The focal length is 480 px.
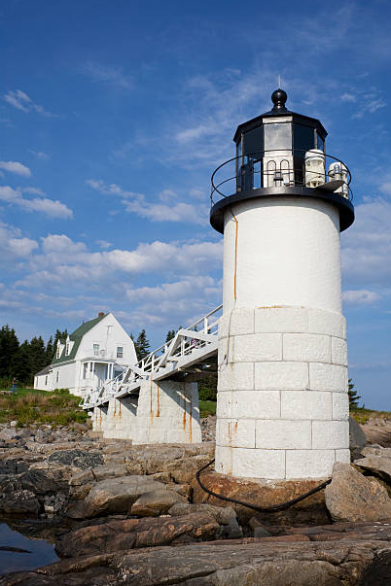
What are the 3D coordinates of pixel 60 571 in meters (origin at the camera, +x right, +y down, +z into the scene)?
(-1.63, 3.37, 5.78)

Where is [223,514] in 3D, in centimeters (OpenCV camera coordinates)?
(46, 367, 791)

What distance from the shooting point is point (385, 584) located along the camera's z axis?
5.17 m

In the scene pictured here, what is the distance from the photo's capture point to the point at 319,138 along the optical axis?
1158 cm

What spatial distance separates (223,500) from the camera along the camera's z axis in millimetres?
9057

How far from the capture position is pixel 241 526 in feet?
26.9

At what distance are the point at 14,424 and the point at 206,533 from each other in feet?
90.4

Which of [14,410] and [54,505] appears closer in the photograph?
[54,505]

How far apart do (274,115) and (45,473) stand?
436 inches

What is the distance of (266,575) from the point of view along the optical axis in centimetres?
513

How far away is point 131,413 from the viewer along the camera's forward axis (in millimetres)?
28174

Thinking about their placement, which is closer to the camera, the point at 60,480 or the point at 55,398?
the point at 60,480

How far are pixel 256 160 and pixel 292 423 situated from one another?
19.7ft

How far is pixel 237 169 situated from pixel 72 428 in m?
26.3

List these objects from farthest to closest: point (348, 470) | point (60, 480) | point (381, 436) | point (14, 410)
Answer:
point (14, 410), point (381, 436), point (60, 480), point (348, 470)

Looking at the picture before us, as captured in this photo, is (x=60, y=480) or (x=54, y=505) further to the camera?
(x=60, y=480)

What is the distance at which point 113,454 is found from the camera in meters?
17.0

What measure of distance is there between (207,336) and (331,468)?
643 centimetres

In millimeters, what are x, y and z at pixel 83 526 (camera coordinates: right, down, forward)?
(-2009, 4176, 8562)

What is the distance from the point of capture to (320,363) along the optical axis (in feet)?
31.7

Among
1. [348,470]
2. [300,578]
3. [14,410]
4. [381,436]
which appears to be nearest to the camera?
[300,578]

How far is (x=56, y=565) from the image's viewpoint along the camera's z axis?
592 centimetres

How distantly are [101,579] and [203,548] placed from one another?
1.35m
